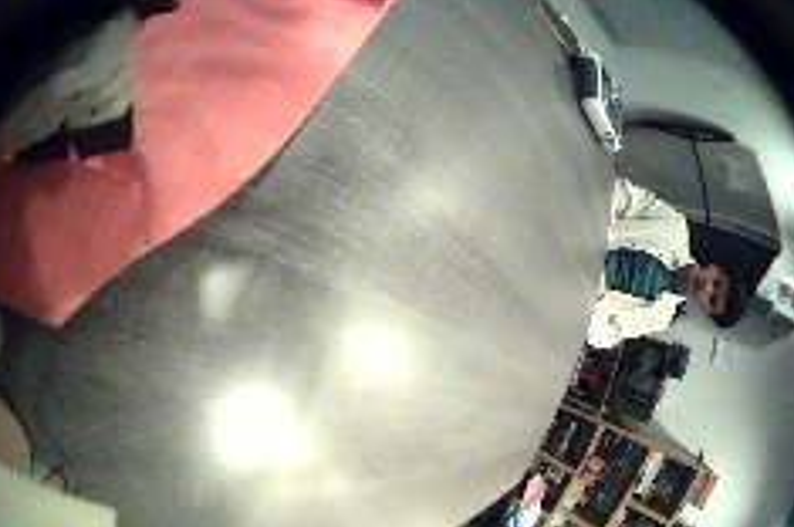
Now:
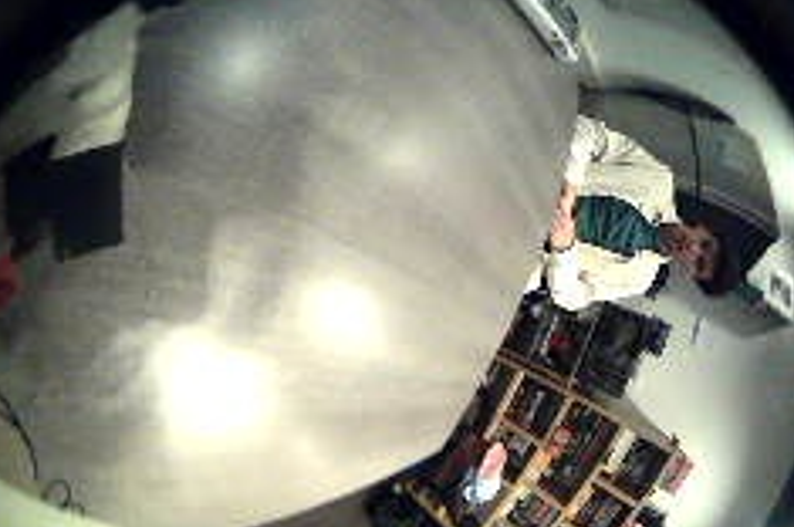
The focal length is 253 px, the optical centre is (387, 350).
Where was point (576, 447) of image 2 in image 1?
[609, 473]
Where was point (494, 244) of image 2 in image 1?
[569, 329]
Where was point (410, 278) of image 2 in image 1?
[531, 368]
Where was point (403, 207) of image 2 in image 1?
[535, 325]
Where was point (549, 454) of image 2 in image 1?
[583, 482]
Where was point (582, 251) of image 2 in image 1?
[612, 298]
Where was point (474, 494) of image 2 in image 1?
[516, 525]
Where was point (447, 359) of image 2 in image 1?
[537, 415]
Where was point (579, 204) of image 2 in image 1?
[609, 257]
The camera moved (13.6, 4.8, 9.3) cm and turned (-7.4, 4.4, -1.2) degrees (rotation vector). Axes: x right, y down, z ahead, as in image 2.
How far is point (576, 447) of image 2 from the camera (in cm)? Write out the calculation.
Match in image 1: (609, 473)
Lens distortion: too large to triangulate
Depth ≈ 141.0 cm
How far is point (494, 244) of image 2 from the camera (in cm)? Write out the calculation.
Match in image 1: (569, 329)
Lens distortion: too large to triangulate
Depth ≈ 26.4 cm
